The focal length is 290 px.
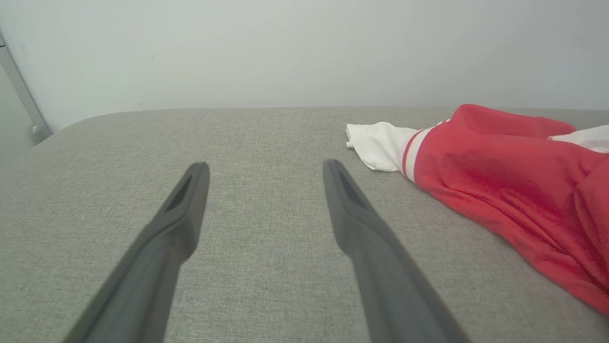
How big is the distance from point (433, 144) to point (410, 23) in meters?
0.391

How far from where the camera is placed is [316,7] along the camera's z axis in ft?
1.707

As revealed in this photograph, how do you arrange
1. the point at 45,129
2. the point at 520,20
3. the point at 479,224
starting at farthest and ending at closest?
1. the point at 45,129
2. the point at 520,20
3. the point at 479,224

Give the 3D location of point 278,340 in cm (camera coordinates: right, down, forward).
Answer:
(-1.6, 10.0, 17.5)

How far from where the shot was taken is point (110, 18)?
52.1 cm

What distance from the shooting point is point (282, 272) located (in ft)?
0.680

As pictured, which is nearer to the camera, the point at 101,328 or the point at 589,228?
the point at 101,328

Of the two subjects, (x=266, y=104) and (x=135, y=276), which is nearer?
(x=135, y=276)

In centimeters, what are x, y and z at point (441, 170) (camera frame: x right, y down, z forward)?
(11.6, -0.2, 25.6)

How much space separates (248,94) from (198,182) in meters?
0.570

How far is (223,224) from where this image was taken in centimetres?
24.0

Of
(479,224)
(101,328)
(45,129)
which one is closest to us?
(101,328)

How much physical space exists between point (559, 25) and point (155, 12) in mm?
785

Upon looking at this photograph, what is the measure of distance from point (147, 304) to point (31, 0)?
2.554 feet

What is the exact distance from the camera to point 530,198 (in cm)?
23.8

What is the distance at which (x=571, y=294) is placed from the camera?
0.652ft

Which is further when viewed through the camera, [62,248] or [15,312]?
[62,248]

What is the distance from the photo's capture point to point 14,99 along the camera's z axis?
58.6cm

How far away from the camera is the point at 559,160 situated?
0.227 m

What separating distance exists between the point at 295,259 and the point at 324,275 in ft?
0.079

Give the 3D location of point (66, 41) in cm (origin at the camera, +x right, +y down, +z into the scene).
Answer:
(-51.5, -28.0, 54.5)

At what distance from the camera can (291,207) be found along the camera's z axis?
0.256 meters

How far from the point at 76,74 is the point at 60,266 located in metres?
0.589
